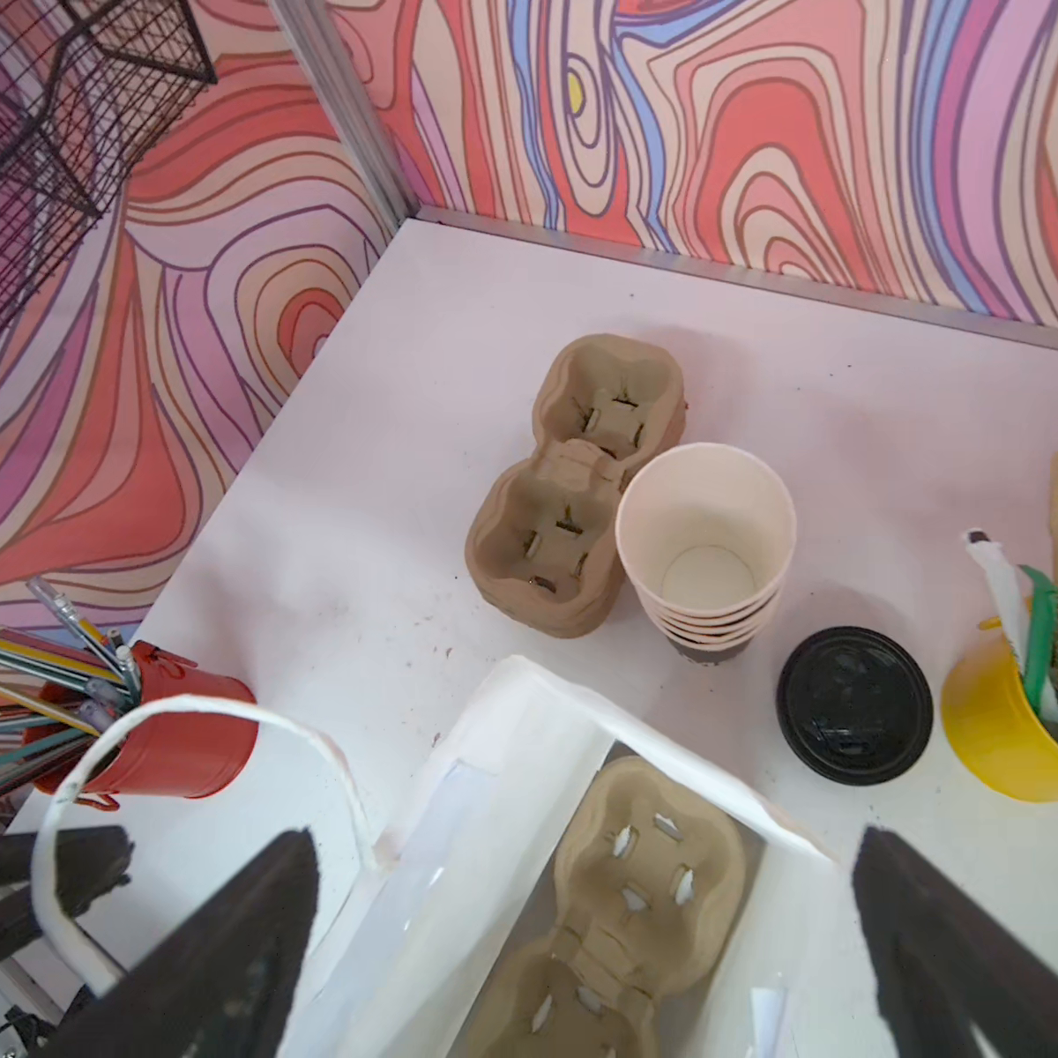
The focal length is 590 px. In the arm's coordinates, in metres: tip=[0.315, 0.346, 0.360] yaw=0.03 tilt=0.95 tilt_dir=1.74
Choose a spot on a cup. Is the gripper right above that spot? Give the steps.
Cup: pixel (704, 526)
Where the gripper would land: (681, 855)
Gap right in the picture ≈ 0.029 m
Gap up in the picture ≈ 0.180 m
Picture right, in the arm's axes = (cos(yaw), sin(yaw)) = (cos(0.03), sin(0.03)) = (1.000, 0.030)
Picture up, in the arm's axes = (-sin(yaw), cos(yaw)) = (-0.030, 1.000)
Move = gap right · picture right + gap up · picture up = 0.029 · (1.000, 0.030) + 0.180 · (-0.030, 1.000) = (0.024, 0.181) m
New position = tip + move = (0.315, 0.346) + (0.024, 0.181) = (0.339, 0.527) m
Length of the move = √(0.024² + 0.181²) = 0.183 m
Lined up (within 0.02 m)? 0.183 ≥ 0.02, so no
